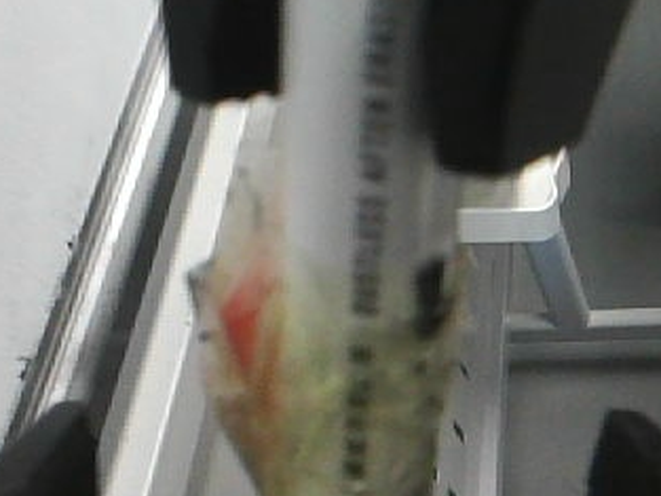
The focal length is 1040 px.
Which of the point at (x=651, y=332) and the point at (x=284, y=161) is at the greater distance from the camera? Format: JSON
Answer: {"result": "point at (x=651, y=332)"}
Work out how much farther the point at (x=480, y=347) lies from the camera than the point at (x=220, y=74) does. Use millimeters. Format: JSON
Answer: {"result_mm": 595}
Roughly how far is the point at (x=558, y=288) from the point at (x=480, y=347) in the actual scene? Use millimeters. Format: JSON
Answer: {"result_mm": 345}
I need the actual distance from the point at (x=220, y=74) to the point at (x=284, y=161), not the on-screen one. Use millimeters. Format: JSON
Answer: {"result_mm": 8}
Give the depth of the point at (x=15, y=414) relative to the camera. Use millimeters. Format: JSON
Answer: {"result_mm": 238}
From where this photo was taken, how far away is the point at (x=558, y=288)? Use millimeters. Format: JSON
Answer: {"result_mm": 995}
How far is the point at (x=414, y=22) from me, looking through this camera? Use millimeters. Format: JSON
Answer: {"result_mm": 67}
